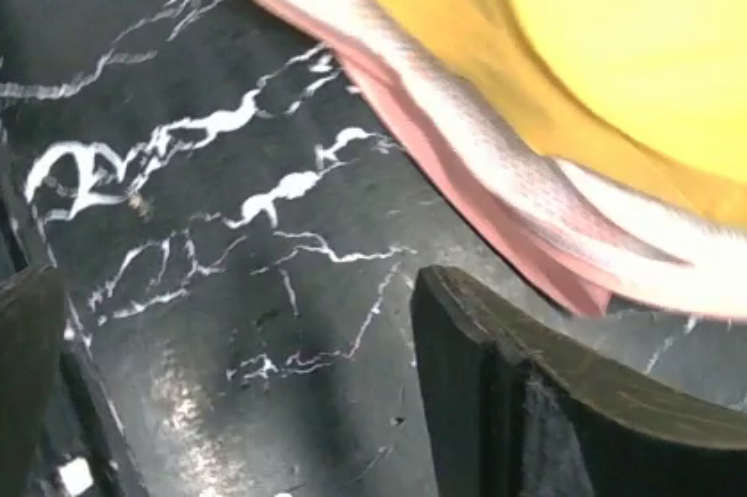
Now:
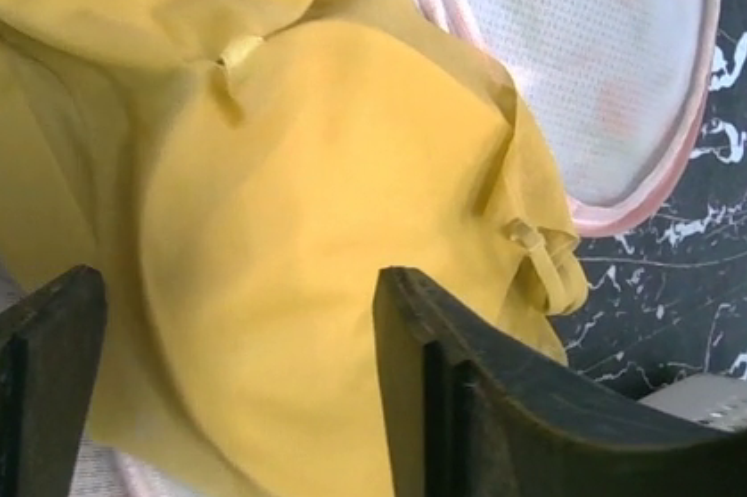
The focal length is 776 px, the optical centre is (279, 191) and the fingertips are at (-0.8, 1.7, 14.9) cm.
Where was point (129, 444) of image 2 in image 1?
[559, 148]
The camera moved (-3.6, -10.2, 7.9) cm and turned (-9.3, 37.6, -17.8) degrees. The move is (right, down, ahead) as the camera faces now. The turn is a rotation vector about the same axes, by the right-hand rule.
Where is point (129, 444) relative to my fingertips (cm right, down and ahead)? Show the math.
In image 1: (559, 148)
Lens distortion: small
Without the rotation = (559, 148) rotated by (9.3, -37.6, 17.8) degrees = (59, 26)
Disparity in y = 26 - 444 = -418 px
Pixels from centre = 26 - 191 = -165 px
Depth = (focal length * move down - pixels from centre * move ahead) / disparity = (776 * (-10.2) - (-165) * 7.9) / (-418) = (-7915.2 - (-1303.5)) / (-418) = -6611.7 / (-418) = 15.8 cm
Right of the camera = (x - centre x) * depth / focal length = (129 - 279) * 15.8 / 776 = -3.1 cm
Down from the camera = (y - centre y) * depth / focal length = (444 - 191) * 15.8 / 776 = 5.2 cm
From the fingertips = (right, down, depth) - fingertips = (-3.1, 5.2, 15.8) - (-0.8, 1.7, 14.9) = (-2.3, 3.5, 0.9) cm
Between the fingers? no
